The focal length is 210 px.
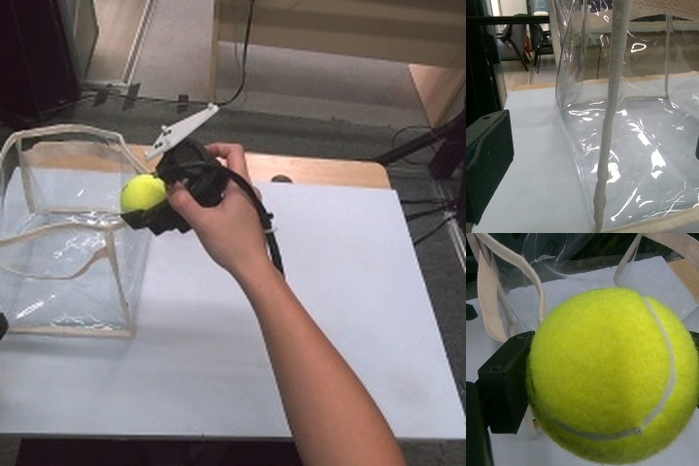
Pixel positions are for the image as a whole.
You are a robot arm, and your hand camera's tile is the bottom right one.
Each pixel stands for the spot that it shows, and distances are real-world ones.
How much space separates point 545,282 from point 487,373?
0.403m

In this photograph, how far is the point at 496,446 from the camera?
29.2cm

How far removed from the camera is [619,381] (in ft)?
0.212

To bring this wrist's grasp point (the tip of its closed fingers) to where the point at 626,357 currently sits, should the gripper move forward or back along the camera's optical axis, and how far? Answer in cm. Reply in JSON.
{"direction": "back", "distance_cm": 4.6}

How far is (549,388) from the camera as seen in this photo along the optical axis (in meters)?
0.071

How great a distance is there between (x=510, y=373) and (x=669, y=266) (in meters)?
0.475

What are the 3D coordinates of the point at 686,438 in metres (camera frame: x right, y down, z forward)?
(0.145, 0.123, 0.285)

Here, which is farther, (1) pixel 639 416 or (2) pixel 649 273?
(2) pixel 649 273

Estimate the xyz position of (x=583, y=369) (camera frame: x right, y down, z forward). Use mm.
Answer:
(1, 6, 67)

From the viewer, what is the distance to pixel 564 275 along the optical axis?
1.471 ft

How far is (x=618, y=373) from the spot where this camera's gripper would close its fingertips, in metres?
0.047

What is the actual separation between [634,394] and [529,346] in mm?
50

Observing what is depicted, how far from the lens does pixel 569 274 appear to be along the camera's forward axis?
0.449 m

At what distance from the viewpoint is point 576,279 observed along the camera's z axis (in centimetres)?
44.2

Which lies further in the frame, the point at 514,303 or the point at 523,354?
the point at 514,303

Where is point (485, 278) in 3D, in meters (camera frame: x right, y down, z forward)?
(-0.098, -0.073, 0.218)

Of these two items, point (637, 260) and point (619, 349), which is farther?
point (637, 260)

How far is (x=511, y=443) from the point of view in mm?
294

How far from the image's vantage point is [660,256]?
1.543 ft

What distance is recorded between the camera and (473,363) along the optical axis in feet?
1.164

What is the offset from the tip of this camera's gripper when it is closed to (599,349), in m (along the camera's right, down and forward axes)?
(-0.008, -0.006, -0.045)

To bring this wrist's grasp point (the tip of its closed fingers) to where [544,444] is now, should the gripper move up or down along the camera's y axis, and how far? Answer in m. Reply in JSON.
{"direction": "down", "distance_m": 0.124}

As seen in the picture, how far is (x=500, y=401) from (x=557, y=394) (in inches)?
0.82

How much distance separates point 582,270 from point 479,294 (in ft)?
0.950

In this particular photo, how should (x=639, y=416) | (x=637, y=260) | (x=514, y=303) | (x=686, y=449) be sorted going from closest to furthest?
1. (x=639, y=416)
2. (x=686, y=449)
3. (x=514, y=303)
4. (x=637, y=260)

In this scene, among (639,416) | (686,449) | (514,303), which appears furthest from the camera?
(514,303)
